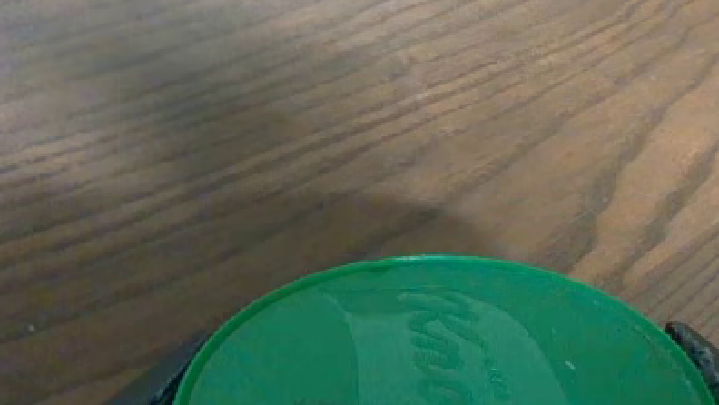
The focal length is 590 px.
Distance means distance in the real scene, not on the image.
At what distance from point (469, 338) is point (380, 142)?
12.0 cm

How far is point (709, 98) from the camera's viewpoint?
0.228m

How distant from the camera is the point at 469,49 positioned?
0.702 feet

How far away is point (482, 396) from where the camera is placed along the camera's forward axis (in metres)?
0.067

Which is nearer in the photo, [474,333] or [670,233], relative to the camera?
[474,333]

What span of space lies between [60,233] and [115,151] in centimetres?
2.6

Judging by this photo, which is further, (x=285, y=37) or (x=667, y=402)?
(x=285, y=37)

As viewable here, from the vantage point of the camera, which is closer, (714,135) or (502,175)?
(502,175)

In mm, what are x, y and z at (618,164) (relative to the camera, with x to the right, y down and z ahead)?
(94, -14, 202)

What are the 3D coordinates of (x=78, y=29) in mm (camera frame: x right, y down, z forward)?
(-84, -53, 187)

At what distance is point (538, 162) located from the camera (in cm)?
19.6

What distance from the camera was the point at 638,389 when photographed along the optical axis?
0.067 meters

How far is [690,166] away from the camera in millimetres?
209

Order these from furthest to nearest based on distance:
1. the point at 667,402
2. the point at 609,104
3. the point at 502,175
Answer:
the point at 609,104
the point at 502,175
the point at 667,402

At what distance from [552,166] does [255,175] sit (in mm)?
99

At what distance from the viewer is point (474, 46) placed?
216mm

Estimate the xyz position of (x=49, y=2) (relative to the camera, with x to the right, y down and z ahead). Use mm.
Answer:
(-94, -62, 189)

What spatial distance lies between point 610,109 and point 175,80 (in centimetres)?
15.4

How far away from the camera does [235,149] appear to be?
0.178 m

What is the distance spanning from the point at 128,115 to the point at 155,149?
0.045 feet

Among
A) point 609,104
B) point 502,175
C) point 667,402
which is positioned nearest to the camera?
point 667,402

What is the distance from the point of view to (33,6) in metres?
0.188
